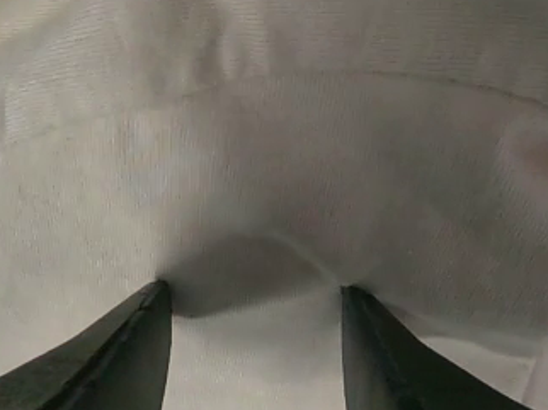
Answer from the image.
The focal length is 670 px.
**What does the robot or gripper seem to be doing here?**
It seems to be handling a piece of fabric, perhaps about to grasp or fold it.

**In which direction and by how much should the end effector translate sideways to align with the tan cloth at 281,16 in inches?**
0.2 right

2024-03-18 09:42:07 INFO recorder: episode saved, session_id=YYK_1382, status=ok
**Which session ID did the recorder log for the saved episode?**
The logged session ID is YYK_1382.

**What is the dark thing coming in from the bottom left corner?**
A gripper finger

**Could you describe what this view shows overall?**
Pale beige-grey fabric fills nearly the whole view, with soft folds and a seam-like line curving across the upper part. Two dark gripper fingers reach in from the bottom left and bottom right, with a raised fold of the fabric between their tips. The lighting is dim and the picture is slightly blurry.

